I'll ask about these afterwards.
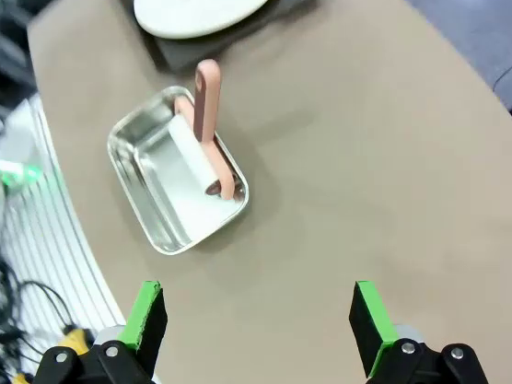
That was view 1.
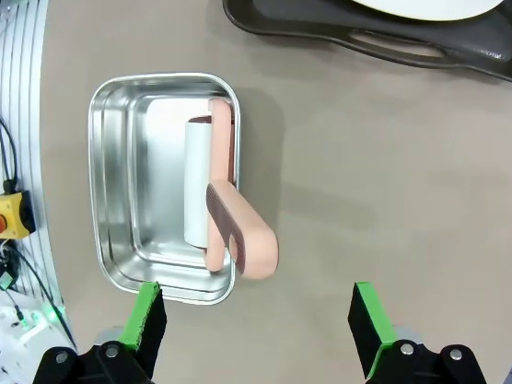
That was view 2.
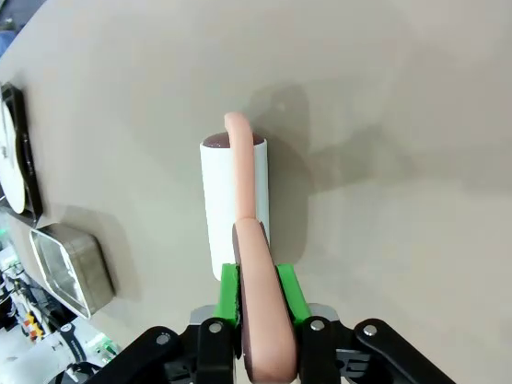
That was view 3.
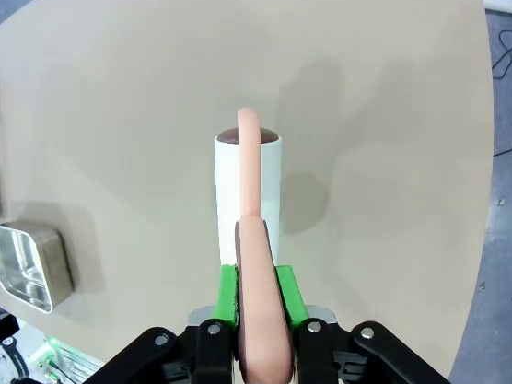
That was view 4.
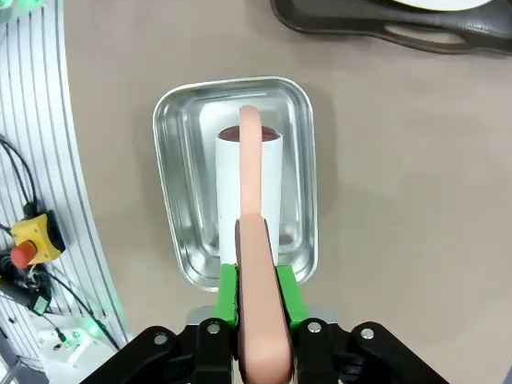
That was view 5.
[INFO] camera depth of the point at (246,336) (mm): 105
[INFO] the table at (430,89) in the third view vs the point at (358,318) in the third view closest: table at (430,89) in the third view
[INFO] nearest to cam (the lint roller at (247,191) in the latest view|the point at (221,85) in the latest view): lint roller at (247,191) in the latest view
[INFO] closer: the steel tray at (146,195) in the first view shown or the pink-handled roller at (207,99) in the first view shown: pink-handled roller
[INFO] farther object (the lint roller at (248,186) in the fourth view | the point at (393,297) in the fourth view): point at (393,297) in the fourth view
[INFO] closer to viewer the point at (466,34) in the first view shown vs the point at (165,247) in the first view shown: point at (165,247) in the first view shown
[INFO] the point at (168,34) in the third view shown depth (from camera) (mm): 264
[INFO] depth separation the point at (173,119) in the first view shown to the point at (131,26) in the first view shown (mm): 113
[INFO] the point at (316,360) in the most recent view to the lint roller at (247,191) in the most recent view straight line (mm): 112
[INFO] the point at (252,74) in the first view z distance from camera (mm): 437
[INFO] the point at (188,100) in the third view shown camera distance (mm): 271
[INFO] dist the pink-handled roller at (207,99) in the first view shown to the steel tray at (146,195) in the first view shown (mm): 177
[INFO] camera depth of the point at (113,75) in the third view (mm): 322
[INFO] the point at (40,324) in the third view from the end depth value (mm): 1722
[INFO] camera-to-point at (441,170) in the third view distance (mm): 177
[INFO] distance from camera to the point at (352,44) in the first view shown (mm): 419
